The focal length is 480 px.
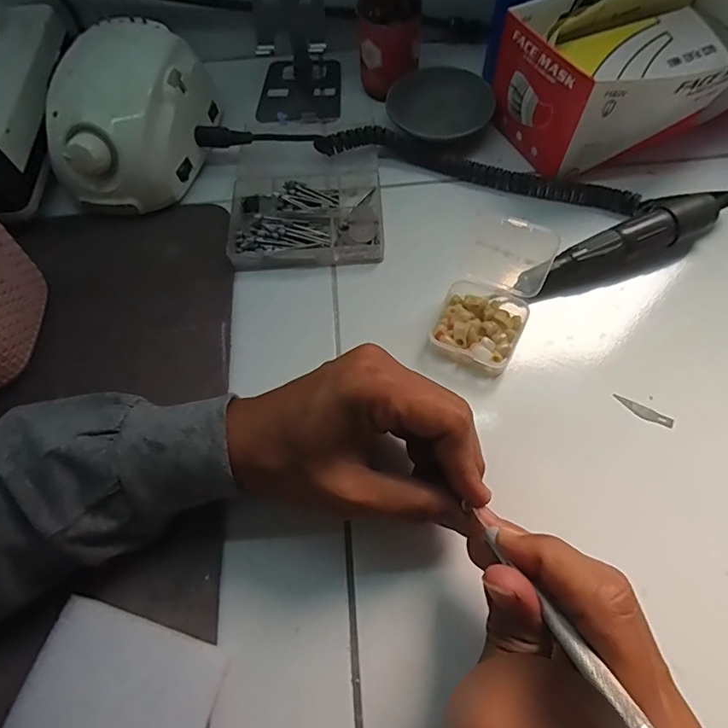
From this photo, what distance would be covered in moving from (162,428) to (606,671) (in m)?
0.22

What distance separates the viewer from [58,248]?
1.257ft

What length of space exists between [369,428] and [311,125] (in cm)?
32.2

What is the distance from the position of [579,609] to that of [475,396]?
0.16 metres

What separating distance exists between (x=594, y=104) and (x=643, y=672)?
333 mm

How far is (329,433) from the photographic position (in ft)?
0.75

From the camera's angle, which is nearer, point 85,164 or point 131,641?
point 131,641

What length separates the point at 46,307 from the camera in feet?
1.16

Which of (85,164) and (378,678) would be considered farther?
(85,164)

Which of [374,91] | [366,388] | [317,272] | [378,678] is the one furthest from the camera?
[374,91]

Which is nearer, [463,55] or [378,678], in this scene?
[378,678]

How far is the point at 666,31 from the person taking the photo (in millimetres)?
399

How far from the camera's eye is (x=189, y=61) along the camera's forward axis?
38.3 cm

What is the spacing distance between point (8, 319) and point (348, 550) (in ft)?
0.86

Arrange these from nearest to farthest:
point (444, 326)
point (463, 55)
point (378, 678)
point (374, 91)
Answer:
point (378, 678), point (444, 326), point (374, 91), point (463, 55)

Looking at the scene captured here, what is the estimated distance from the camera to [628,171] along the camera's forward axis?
396 millimetres

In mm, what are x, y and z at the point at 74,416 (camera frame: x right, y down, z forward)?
(-160, 29, 266)

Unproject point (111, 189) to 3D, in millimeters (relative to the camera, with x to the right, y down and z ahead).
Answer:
(-195, -134, 370)

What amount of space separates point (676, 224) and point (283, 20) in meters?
0.36

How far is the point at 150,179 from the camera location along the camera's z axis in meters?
0.37

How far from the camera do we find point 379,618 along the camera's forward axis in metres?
0.27

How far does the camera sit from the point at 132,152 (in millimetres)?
362

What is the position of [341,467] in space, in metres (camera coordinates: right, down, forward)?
(-0.011, 0.050, 0.236)
